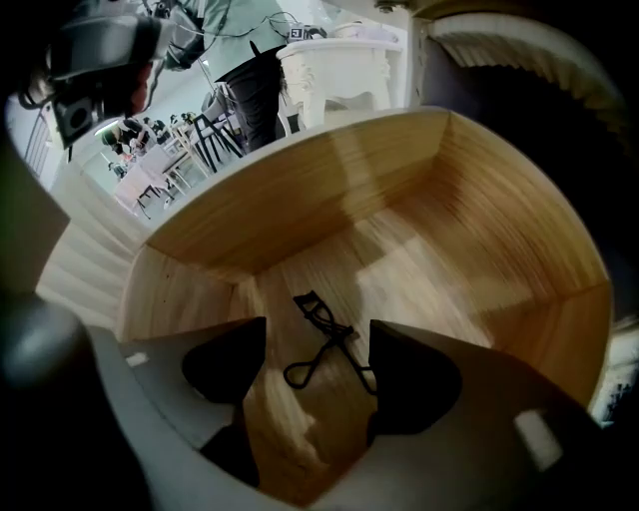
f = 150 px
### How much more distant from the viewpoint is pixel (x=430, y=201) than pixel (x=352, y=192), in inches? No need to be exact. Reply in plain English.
1in more distance.

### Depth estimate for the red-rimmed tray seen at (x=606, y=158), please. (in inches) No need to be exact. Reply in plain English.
This image doesn't seem to have a red-rimmed tray in it.

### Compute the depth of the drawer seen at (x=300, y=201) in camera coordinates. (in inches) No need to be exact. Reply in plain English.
Maybe 4in.

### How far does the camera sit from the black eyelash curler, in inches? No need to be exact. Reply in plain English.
I'd estimate 5in.

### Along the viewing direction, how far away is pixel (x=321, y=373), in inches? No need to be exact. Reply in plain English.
Looks like 4in.

